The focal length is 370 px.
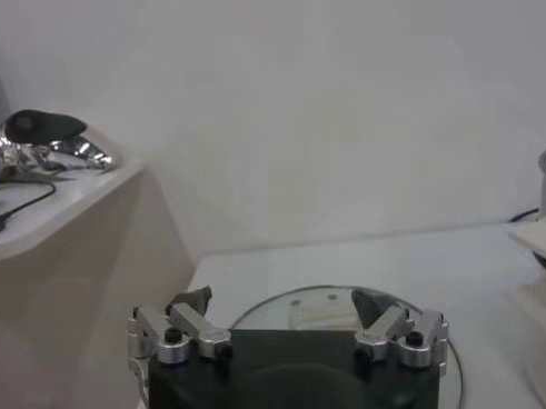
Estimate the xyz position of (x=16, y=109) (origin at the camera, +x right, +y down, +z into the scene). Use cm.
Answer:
(-45.5, -16.8, 63.7)

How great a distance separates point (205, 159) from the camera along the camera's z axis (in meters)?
0.655

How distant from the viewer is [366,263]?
0.607 m

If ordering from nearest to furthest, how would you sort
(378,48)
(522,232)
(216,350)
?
(216,350)
(522,232)
(378,48)

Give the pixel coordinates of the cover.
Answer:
(326,302)

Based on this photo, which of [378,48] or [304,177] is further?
[304,177]

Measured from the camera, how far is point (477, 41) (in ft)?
1.862

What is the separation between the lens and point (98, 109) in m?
0.630

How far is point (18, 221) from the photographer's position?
397 mm

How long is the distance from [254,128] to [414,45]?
0.941ft

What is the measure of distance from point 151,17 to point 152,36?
0.090 ft

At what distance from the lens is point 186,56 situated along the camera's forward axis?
59.3 centimetres

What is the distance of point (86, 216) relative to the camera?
0.705 metres

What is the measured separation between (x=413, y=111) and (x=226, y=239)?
0.406 m

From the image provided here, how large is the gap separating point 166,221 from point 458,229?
547 millimetres

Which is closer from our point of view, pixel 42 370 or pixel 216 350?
pixel 216 350

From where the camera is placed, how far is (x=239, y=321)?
506mm

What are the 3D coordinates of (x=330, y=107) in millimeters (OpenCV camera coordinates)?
(97, -163, 614)
